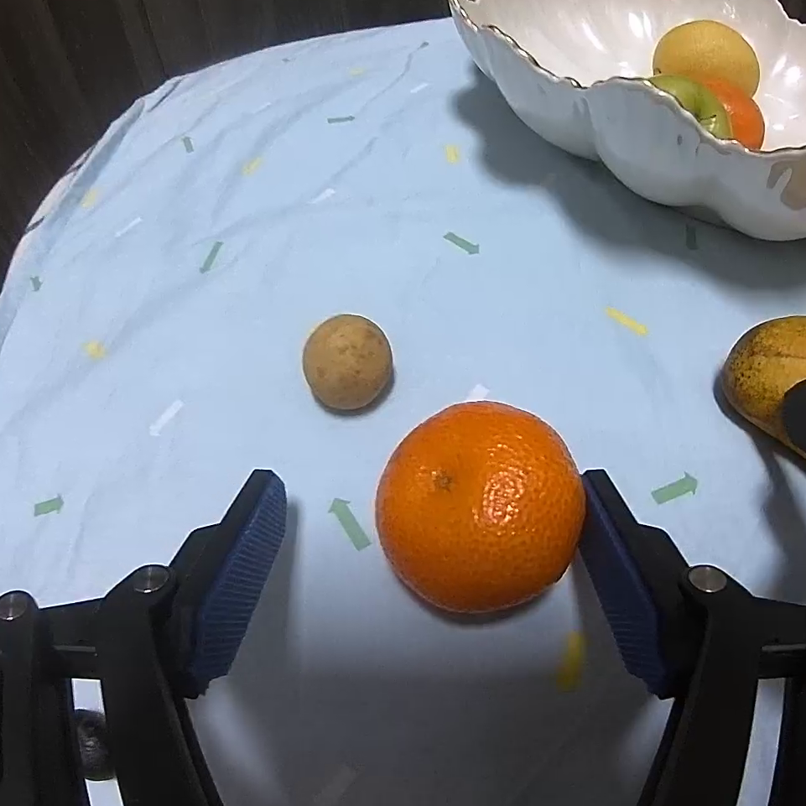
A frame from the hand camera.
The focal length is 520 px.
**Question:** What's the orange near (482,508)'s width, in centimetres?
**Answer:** ~4.5 centimeters.

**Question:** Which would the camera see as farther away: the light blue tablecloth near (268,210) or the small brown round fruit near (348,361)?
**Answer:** The light blue tablecloth.

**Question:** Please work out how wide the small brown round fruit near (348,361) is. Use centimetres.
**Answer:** ~2.6 centimeters.

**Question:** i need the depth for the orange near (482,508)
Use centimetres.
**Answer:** ~9.6 centimeters.

